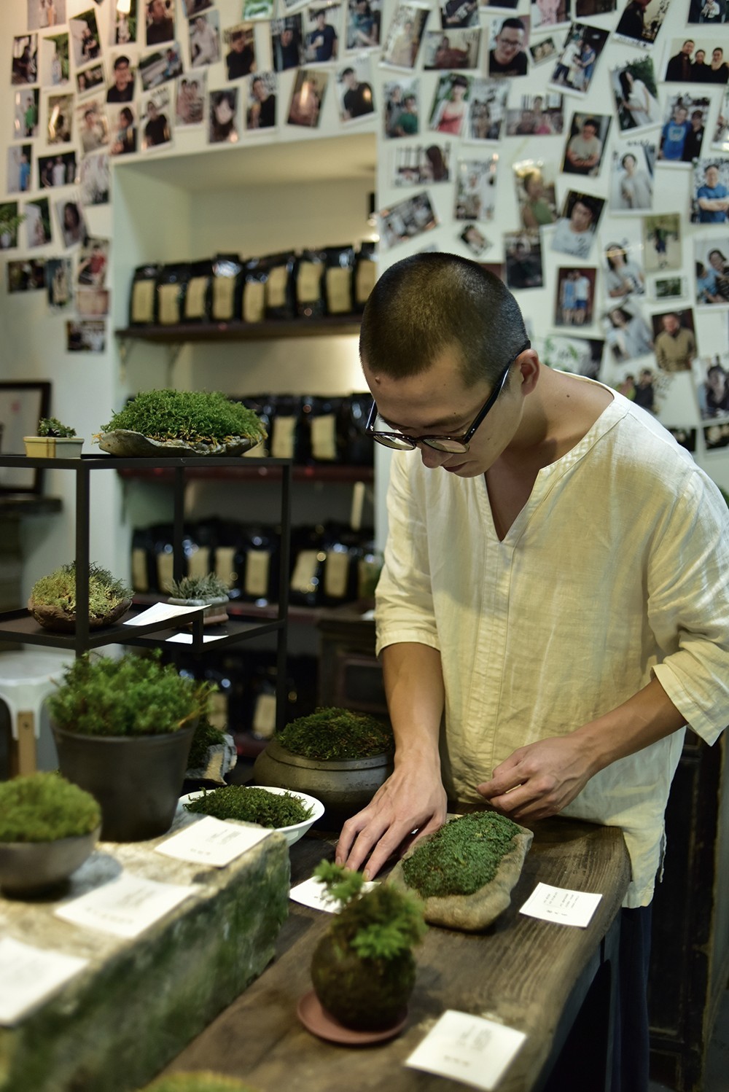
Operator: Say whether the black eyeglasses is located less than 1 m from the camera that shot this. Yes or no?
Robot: no
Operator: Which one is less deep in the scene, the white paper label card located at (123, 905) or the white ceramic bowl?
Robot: white paper label card
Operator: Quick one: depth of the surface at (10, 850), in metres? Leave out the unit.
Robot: 1.18
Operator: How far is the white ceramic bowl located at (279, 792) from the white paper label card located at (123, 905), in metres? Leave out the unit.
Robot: 0.37
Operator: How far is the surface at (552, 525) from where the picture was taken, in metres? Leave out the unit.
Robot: 1.65
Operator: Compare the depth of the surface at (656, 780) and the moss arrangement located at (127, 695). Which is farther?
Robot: surface at (656, 780)
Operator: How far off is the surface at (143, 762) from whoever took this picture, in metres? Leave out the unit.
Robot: 1.30
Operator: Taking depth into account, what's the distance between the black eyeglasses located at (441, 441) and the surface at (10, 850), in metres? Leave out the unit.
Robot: 0.60
